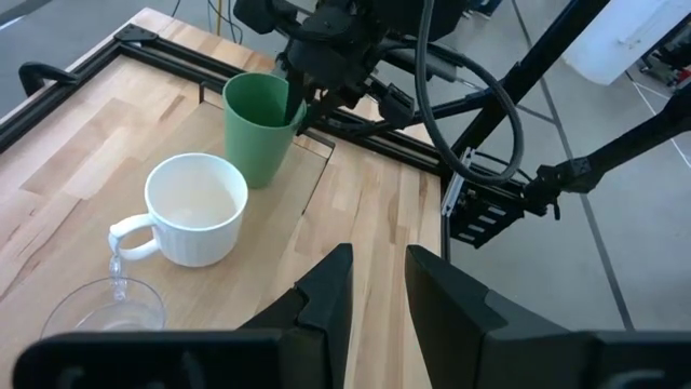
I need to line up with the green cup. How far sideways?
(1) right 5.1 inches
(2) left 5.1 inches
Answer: (2) left 5.1 inches
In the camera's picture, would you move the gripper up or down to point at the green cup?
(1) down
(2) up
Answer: (2) up
